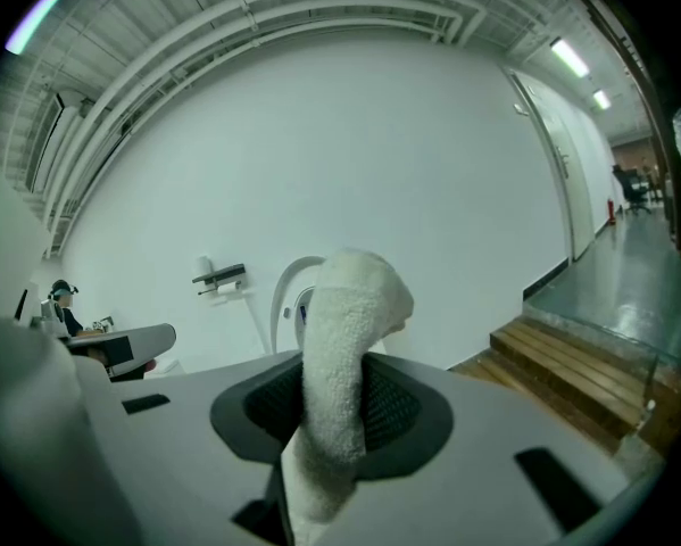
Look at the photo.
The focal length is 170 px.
Seen from the camera, of the point at x=408, y=142 and the white cloth at pixel x=349, y=323 the further one is the point at x=408, y=142.
The real-world distance between the white cloth at pixel x=349, y=323 and the point at x=408, y=142 is approximately 107 centimeters.
The photo places the point at x=281, y=367 at a depth of 6 centimeters.
Seen from the camera, the point at x=476, y=272 lies at a depth of 87 centimeters.
The range from the camera to the point at x=356, y=200 is 80 centimeters.
